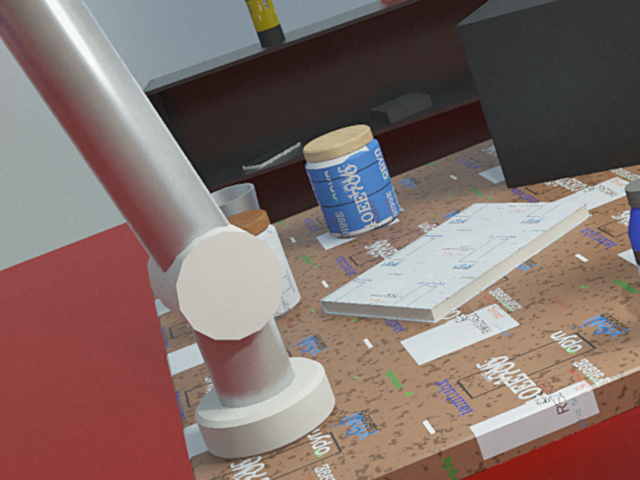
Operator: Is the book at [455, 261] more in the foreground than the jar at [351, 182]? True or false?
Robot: True.
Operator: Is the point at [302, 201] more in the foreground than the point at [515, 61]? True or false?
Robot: False.
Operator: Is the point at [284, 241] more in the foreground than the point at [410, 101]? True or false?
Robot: True.
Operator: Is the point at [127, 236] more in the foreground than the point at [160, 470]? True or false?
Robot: False.
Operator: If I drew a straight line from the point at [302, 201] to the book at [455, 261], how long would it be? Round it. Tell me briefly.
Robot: 2.1 m
